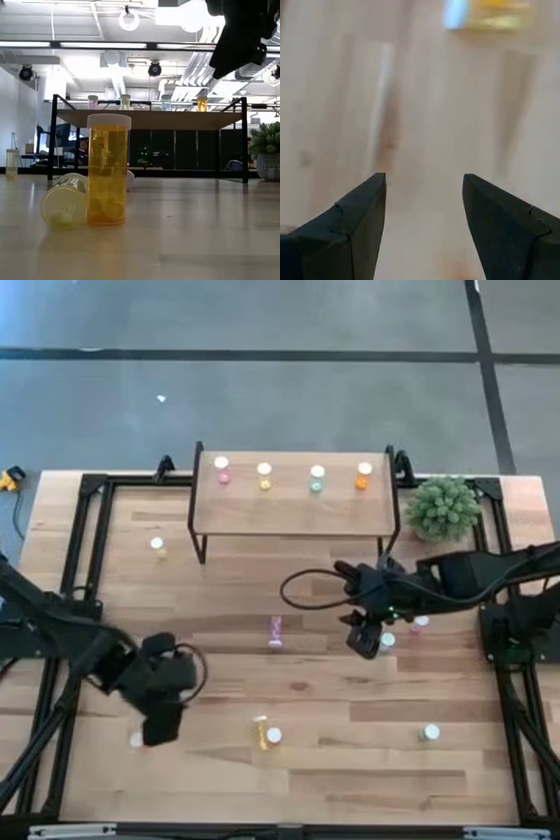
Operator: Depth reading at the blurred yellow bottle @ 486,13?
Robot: about 22.5cm
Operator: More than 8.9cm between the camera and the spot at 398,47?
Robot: yes
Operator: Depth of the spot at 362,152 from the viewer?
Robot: about 19.9cm
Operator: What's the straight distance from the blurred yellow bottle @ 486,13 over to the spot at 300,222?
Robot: about 23.4cm
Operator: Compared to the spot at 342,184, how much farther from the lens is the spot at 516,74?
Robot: about 3.4cm
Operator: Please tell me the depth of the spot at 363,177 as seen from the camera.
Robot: about 19.8cm
